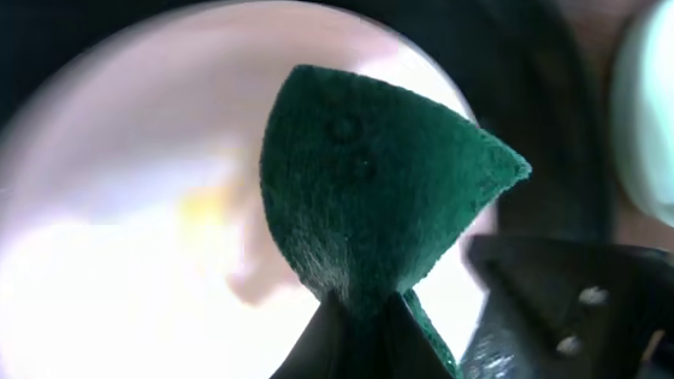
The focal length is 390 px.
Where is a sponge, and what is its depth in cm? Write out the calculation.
Location: (372, 184)
Edges: (347, 309), (416, 94)
Apparent size = sqrt((416 - 347)^2 + (309 - 94)^2) = 226 px
Actual size: about 4.9 cm
Depth = focal length * actual size / apparent size = 390 * 4.9 / 226 = 8.5 cm
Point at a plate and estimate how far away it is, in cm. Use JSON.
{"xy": [118, 196], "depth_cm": 12.9}
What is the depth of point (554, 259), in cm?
15.8
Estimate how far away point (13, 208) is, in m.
0.116
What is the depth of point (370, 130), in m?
0.085
